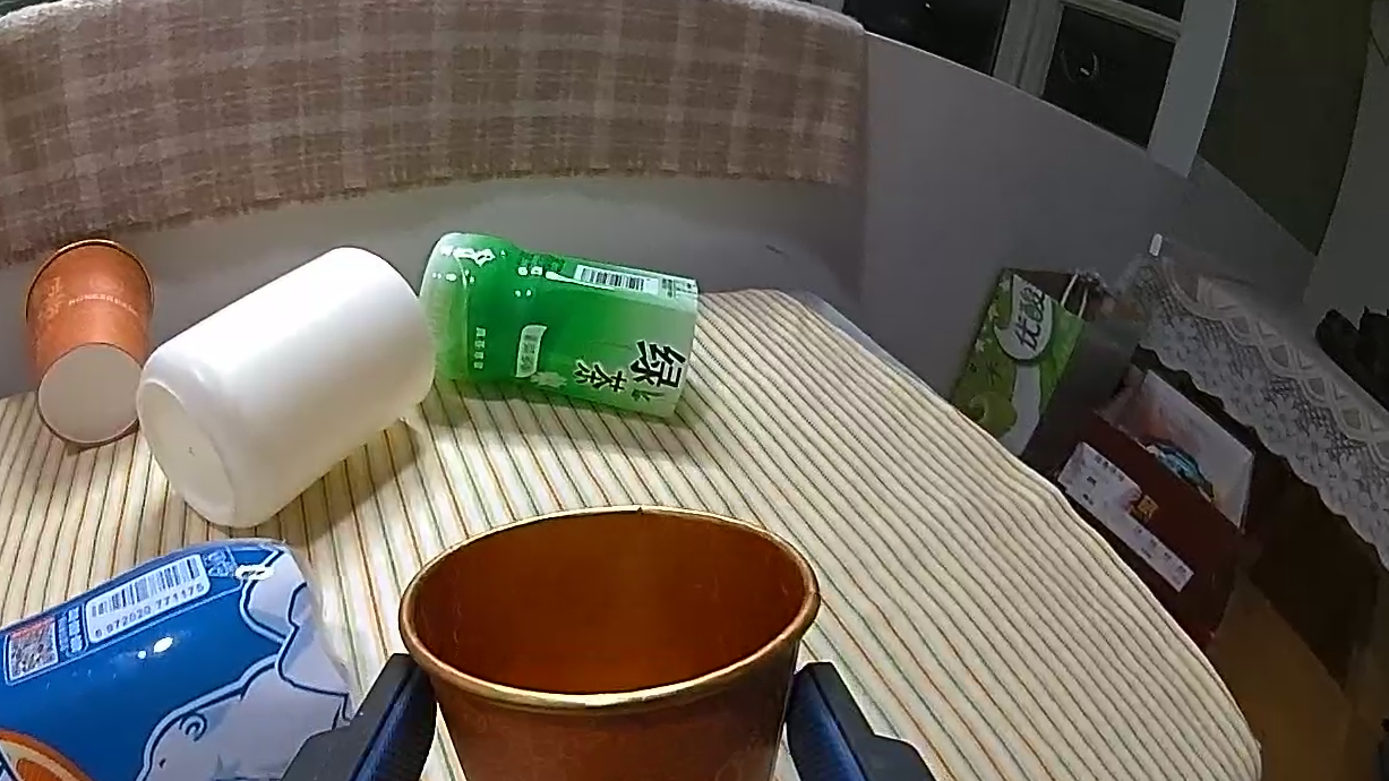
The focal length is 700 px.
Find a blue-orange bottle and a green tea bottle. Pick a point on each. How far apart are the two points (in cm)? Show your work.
Blue-orange bottle: at (95, 705), depth ≈ 10.8 cm
Green tea bottle: at (571, 322), depth ≈ 27.9 cm
Offset across the image ≈ 14.3 cm
Depth offset = 27.9 - 10.8 = 17.1 cm
Total distance = √(offset across the image² + depth offset²) = √(14.3² + 17.1²) = 22.3 cm
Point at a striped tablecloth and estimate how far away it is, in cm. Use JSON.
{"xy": [889, 504], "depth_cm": 28.8}
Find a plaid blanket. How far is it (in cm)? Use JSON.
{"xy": [333, 84], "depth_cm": 28.9}
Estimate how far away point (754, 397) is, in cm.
34.0
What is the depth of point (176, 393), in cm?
18.4
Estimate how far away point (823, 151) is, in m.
0.43
